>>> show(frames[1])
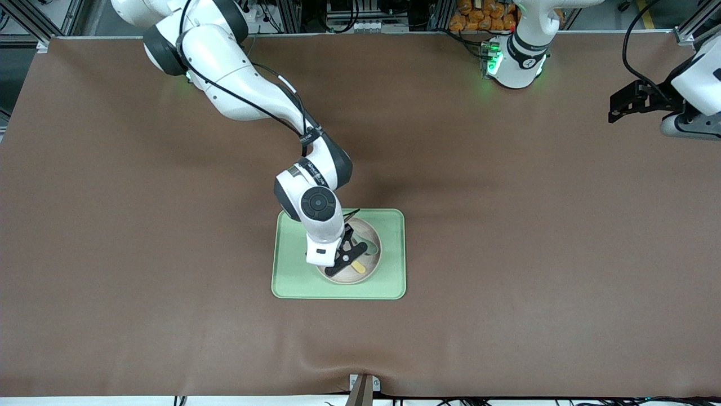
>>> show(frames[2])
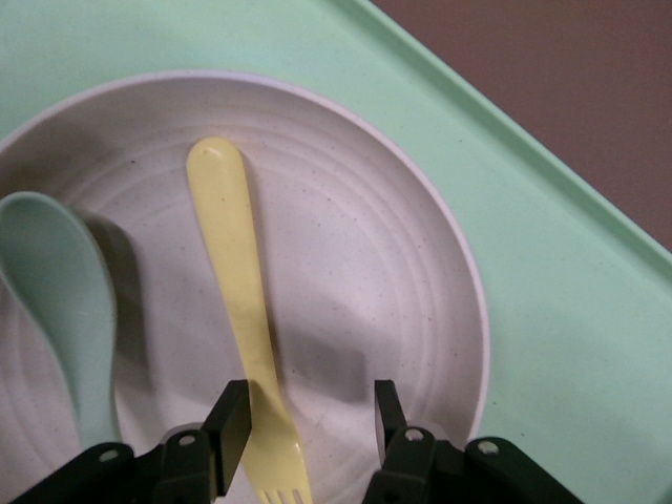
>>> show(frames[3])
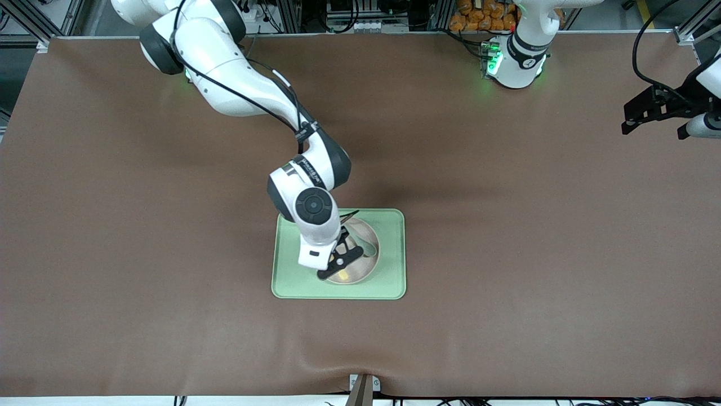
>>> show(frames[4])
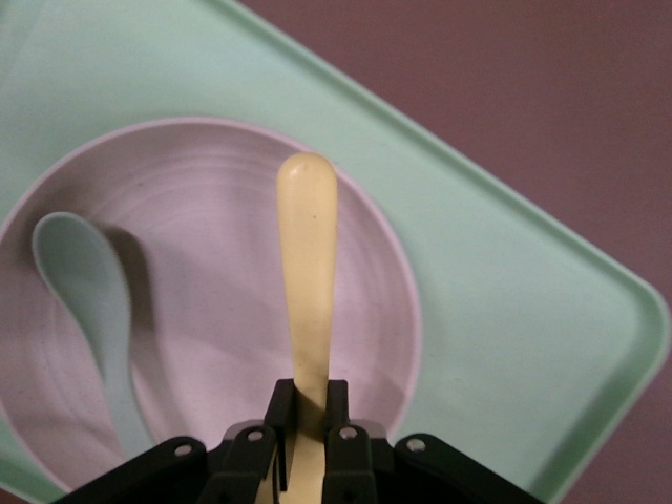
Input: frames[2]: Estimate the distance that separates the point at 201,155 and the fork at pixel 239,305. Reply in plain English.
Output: 5.7 cm or so.
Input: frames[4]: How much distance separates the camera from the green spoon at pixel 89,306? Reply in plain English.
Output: About 19.2 cm.
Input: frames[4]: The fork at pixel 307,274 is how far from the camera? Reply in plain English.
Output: 12.6 cm.
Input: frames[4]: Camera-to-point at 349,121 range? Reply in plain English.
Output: The depth is 19.8 cm.
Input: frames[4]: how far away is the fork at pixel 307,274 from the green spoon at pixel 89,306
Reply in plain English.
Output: Looks like 12.9 cm.
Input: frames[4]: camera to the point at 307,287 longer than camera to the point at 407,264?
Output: No
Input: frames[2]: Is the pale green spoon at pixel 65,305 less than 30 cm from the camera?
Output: Yes
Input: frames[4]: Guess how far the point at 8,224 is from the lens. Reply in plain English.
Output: I'd say 17.6 cm.
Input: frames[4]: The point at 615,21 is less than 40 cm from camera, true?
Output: Yes
